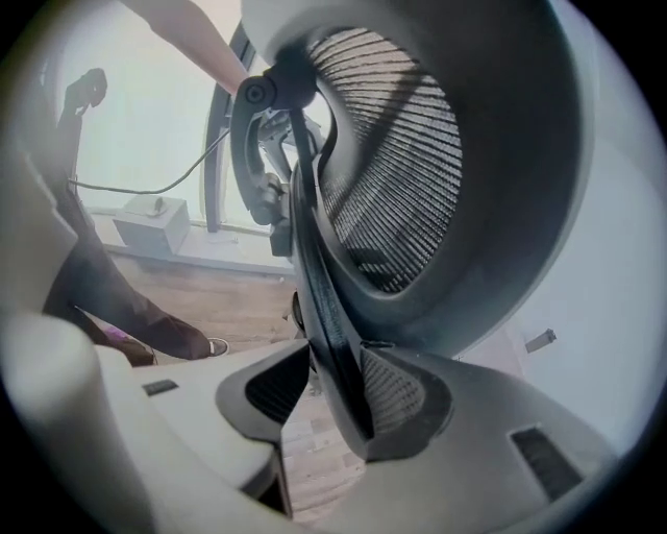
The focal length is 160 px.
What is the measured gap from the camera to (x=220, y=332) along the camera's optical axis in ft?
2.602

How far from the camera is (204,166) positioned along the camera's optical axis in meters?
0.693

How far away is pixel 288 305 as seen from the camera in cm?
110.9

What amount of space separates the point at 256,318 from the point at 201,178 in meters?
1.026

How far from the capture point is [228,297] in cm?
93.3

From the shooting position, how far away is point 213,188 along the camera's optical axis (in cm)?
81.3

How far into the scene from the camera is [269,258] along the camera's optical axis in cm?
116.7

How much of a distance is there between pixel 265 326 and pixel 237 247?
62.9 centimetres

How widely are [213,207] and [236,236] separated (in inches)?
11.63

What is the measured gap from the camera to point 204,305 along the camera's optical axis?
83.2 centimetres

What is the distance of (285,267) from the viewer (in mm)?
1180

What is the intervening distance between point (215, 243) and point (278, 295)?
63.5 cm

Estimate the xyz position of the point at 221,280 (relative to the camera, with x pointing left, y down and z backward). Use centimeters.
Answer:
(80.1, 10.5, -97.2)

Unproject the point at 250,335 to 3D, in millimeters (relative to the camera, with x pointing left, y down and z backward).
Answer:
(526, 438, -869)

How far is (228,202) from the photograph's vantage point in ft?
3.380

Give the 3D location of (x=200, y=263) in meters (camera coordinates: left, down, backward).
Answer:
(0.965, -0.014, -0.933)
